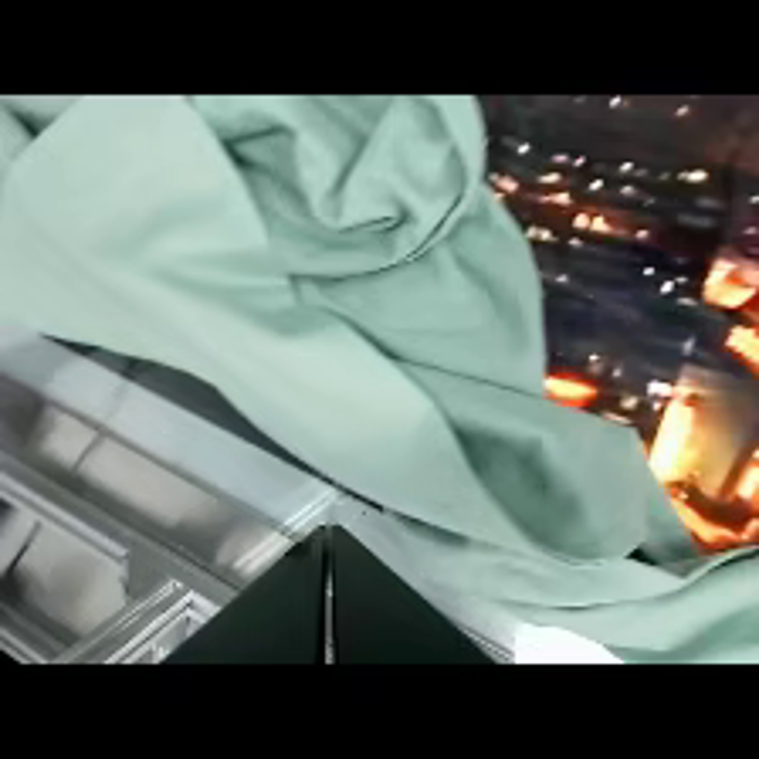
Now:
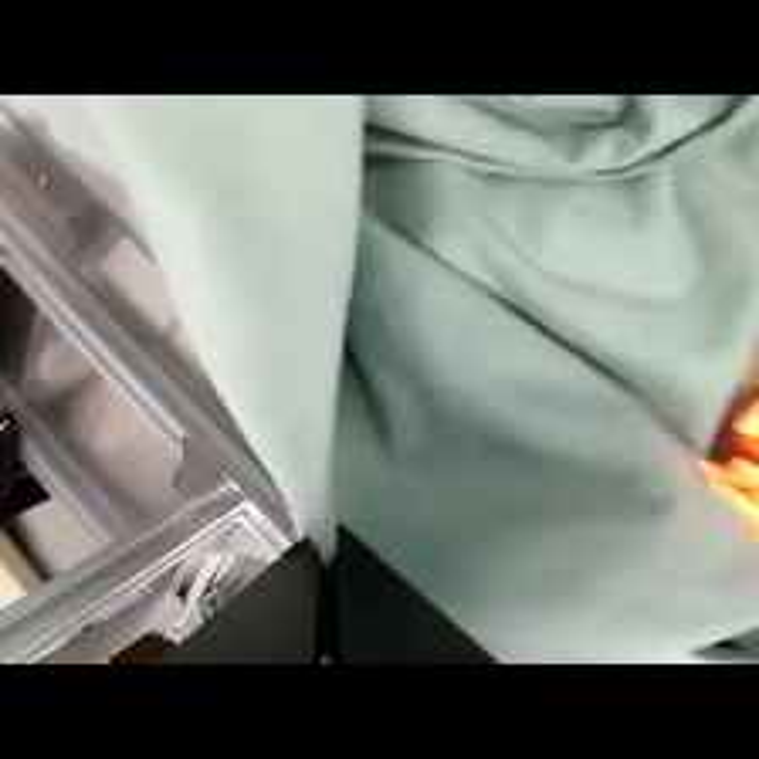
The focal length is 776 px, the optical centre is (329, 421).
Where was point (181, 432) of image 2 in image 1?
[123, 550]
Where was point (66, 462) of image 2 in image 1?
[21, 625]
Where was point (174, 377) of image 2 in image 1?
[109, 507]
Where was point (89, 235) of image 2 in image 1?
[16, 407]
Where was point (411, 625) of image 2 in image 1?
on the gripper
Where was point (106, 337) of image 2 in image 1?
[43, 487]
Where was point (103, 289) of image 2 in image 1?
[35, 449]
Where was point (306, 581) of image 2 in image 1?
on the gripper
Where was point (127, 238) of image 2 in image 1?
[49, 399]
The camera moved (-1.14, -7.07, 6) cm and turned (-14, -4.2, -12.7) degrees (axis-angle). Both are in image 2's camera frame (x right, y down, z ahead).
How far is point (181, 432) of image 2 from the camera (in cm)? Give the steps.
Match in image 1: (123, 550)
Lens distortion: small
Without the rotation = (123, 550) rotated by (14, 4.2, 12.7) degrees = (181, 319)
Parallax in y = 319 - 432 = -113 px
Pixels from centre = 319 - 421 = -102 px
Depth = (focal length · move down - pixels from centre · move ahead) / parallax = (776 · (-7.07) - (-102) · 6) / (-113) = (-5486.32 - (-612)) / (-113) = -4874.32 / (-113) = 43.1 cm
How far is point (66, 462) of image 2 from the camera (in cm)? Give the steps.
Match in image 1: (21, 625)
Lens distortion: small
Without the rotation = (21, 625) rotated by (14, 4.2, 12.7) degrees = (76, 367)
Parallax in y = 367 - 462 = -95 px
Pixels from centre = 367 - 421 = -54 px
Depth = (focal length · move down - pixels from centre · move ahead) / parallax = (776 · (-7.07) - (-54) · 6) / (-95) = (-5486.32 - (-324)) / (-95) = -5162.32 / (-95) = 54.3 cm
